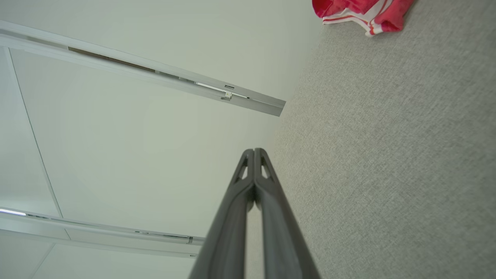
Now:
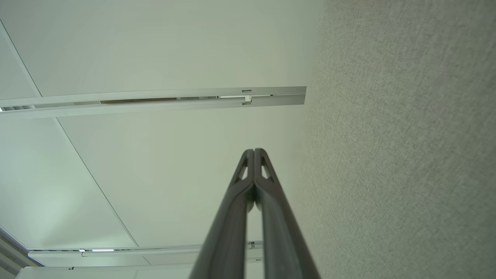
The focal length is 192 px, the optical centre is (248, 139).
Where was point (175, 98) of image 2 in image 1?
[154, 70]
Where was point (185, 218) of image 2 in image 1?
[125, 198]
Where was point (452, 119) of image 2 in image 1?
[396, 150]
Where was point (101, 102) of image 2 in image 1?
[69, 48]
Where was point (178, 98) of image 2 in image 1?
[157, 71]
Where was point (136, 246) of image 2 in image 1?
[59, 216]
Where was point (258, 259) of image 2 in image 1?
[192, 255]
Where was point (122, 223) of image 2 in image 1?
[50, 187]
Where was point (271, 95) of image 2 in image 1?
[248, 98]
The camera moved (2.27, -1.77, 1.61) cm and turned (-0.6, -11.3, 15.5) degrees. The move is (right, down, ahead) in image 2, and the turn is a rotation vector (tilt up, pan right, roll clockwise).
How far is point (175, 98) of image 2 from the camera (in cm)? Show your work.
Match in image 1: (154, 70)
Lens distortion: small
Without the rotation = (154, 70) rotated by (0.6, 11.3, -15.5) degrees = (183, 94)
Disparity in x = 183 - 175 = 8 px, too small to triangulate
Depth ~ 74.8 cm
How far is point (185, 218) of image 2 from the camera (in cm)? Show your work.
Match in image 1: (125, 198)
Lens distortion: small
Without the rotation = (125, 198) rotated by (0.6, 11.3, -15.5) degrees = (190, 214)
Disparity in x = 190 - 185 = 5 px, too small to triangulate
Depth ~ 114.7 cm
